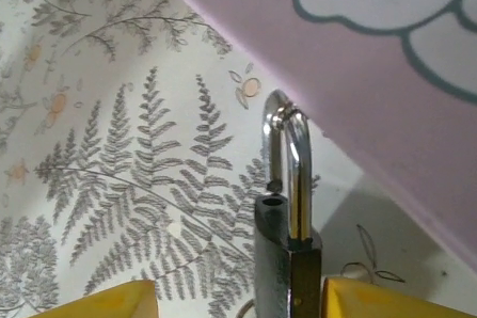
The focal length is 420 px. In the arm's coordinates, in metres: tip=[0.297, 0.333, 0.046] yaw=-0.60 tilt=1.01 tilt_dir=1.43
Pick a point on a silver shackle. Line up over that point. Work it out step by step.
Silver shackle: pixel (296, 165)
Going straight down, the gripper lands at: (262, 302)
Gap right in the picture ≈ 0.019 m
Gap up in the picture ≈ 0.027 m
Picture right, in the arm's axes = (cos(yaw), sin(yaw)) = (cos(-0.60), sin(-0.60)) = (0.825, -0.565)
Picture up, in the arm's axes = (-sin(yaw), cos(yaw)) = (0.565, 0.825)
Move = gap right * picture right + gap up * picture up = 0.019 * (0.825, -0.565) + 0.027 * (0.565, 0.825) = (0.031, 0.012) m
Target = tip + move = (0.297, 0.333) + (0.031, 0.012) = (0.328, 0.345) m
Length of the move = sqrt(0.031^2 + 0.012^2) = 0.033 m
Lined up before the move (within 0.02 m)? 0.033 >= 0.02, so no
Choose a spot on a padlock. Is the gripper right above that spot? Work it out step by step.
Padlock: pixel (288, 297)
Going straight down, the gripper lands at: (262, 302)
Gap right in the picture ≈ 0.010 m
Gap up in the picture ≈ 0.001 m
Picture right, in the arm's axes = (cos(yaw), sin(yaw)) = (cos(-0.60), sin(-0.60)) = (0.825, -0.565)
Picture up, in the arm's axes = (-sin(yaw), cos(yaw)) = (0.565, 0.825)
Move = gap right * picture right + gap up * picture up = 0.010 * (0.825, -0.565) + 0.001 * (0.565, 0.825) = (0.009, -0.005) m
Target = tip + move = (0.297, 0.333) + (0.009, -0.005) = (0.306, 0.328) m
Length of the move = sqrt(0.009^2 + (-0.005)^2) = 0.010 m
Lined up (within 0.02 m)? 0.010 < 0.02, so yes
